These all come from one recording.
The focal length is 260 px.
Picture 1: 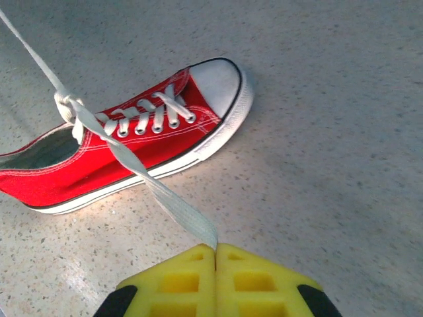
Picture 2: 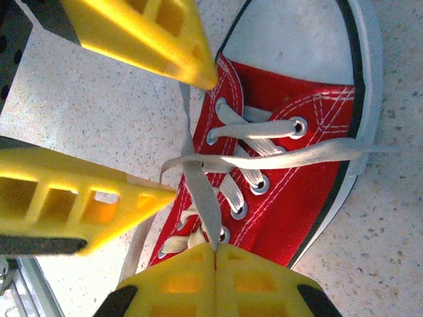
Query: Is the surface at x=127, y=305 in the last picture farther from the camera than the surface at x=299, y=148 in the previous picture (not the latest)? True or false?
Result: false
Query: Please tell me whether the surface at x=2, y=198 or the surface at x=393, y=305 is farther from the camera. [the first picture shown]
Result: the surface at x=2, y=198
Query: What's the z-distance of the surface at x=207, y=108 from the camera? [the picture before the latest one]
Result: approximately 23.4 cm
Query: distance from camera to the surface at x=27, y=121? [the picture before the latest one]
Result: approximately 31.2 cm
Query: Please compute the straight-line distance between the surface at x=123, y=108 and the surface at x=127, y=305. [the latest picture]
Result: approximately 21.3 cm
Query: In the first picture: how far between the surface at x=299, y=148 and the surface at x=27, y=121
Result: approximately 31.9 cm
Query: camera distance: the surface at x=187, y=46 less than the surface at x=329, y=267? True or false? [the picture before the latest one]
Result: false
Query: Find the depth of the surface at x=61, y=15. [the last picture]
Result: approximately 9.1 cm
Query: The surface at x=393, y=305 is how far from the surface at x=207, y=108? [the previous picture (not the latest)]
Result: approximately 21.6 cm
